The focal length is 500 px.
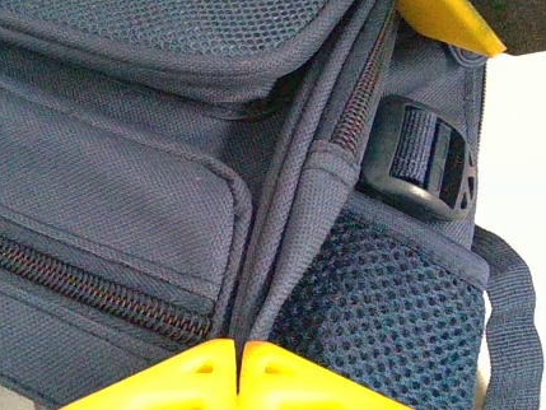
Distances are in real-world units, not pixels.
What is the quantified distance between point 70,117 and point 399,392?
0.103 m

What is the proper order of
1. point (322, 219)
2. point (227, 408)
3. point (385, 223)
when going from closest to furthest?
point (227, 408)
point (322, 219)
point (385, 223)

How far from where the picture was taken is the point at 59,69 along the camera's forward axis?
129 millimetres

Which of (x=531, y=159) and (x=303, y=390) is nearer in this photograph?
(x=303, y=390)

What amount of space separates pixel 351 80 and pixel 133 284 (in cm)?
7.0

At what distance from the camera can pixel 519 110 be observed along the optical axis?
0.853 feet

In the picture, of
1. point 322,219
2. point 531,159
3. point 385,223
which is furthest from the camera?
point 531,159

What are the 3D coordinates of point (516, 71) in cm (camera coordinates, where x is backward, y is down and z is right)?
(-26.8, -7.0, 12.7)

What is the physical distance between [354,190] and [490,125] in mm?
151

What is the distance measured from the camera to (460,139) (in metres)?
0.142

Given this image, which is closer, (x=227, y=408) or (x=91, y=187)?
(x=227, y=408)

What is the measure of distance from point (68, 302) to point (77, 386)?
0.020 m

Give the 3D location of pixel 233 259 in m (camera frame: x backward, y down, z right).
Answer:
(-0.111, 0.012, -0.009)

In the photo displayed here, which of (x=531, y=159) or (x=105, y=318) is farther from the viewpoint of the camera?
(x=531, y=159)

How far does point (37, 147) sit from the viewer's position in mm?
122

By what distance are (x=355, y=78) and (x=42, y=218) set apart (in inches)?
3.25

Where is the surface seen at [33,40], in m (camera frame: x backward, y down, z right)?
(-0.118, -0.041, -0.059)

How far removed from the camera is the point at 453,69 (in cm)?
17.0

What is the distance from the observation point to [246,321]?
3.83 inches

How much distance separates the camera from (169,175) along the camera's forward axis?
0.393ft

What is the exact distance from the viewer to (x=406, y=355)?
117mm

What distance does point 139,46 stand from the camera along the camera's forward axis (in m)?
0.114

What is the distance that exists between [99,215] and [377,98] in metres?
0.073
